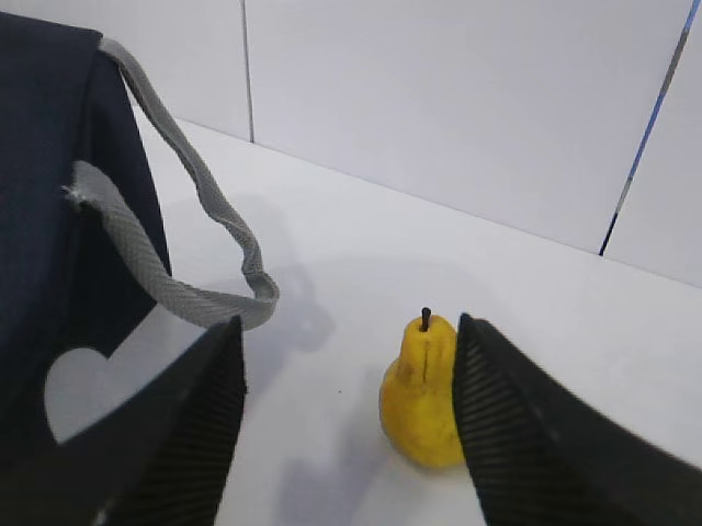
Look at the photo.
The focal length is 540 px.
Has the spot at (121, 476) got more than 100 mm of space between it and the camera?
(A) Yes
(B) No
(B) No
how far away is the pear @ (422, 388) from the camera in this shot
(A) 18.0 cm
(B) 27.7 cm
(B) 27.7 cm
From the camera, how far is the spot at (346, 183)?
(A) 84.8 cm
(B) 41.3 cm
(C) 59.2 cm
(C) 59.2 cm
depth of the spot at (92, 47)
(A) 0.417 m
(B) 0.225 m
(B) 0.225 m
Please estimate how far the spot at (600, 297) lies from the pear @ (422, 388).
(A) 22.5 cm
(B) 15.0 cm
(A) 22.5 cm
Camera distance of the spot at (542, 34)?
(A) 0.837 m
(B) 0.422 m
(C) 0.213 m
(B) 0.422 m
